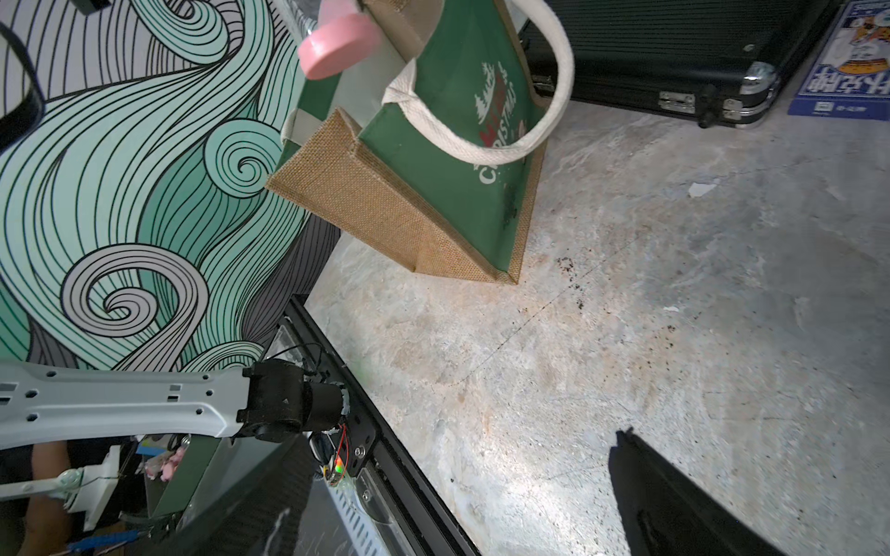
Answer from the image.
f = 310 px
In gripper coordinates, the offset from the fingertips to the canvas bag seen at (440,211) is 1.3 cm left, 0.8 cm up and 22.0 cm forward.
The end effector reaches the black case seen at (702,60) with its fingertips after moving 21.7 cm right, 12.3 cm up and 26.2 cm forward.
